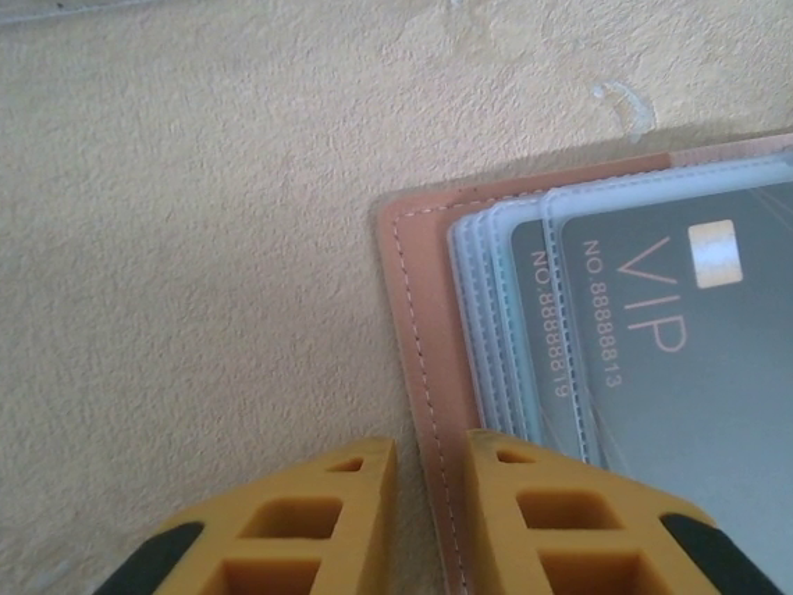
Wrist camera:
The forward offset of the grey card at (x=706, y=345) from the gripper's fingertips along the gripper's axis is 0.7 inches.
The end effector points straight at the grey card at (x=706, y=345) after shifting 2.1 inches to the right and 0.4 inches up.
